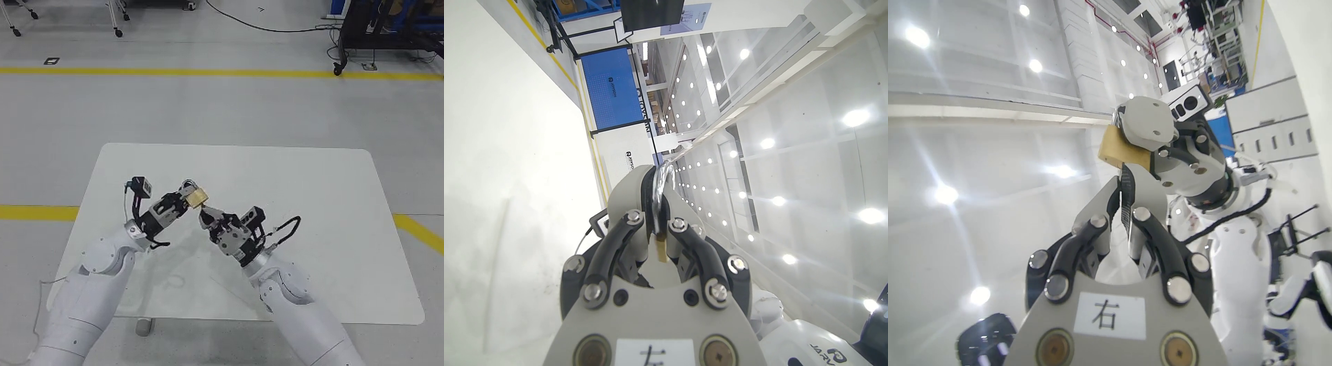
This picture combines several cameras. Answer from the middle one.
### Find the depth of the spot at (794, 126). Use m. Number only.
3.354

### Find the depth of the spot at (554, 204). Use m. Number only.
0.368

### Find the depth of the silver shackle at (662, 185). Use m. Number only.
0.133

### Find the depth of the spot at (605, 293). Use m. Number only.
0.068

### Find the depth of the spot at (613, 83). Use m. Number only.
2.451

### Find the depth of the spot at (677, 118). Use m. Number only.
7.466

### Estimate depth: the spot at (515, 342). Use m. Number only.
0.198

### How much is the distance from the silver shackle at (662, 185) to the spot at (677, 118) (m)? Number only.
7.933

